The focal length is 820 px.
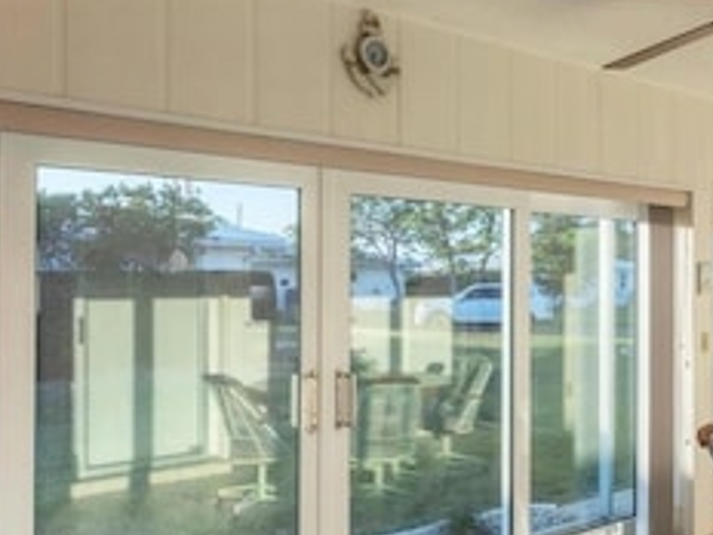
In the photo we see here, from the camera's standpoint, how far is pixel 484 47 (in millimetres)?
3731

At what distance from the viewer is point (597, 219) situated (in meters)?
4.43

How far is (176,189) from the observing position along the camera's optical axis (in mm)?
3178

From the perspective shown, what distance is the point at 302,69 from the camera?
3245mm

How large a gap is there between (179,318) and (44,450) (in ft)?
2.03

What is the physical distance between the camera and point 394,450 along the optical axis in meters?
3.75

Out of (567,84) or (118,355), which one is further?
(567,84)

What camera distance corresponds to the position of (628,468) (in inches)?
180

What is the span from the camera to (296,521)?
338cm

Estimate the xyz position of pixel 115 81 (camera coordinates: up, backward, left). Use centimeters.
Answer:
(61, -288, 76)

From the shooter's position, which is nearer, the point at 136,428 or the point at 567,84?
the point at 136,428

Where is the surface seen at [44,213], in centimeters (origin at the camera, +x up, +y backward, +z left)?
(18, -294, 100)

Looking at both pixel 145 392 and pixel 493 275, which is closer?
pixel 145 392

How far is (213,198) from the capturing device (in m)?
3.25

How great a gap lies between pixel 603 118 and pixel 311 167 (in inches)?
66.5

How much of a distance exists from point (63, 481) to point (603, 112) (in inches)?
117

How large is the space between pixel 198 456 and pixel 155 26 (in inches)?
61.5

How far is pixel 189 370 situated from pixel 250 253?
50cm

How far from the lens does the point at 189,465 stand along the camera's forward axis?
322 cm

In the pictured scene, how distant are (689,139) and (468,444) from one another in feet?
7.16

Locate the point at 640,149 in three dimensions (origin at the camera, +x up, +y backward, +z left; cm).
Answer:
(64, -429, -156)
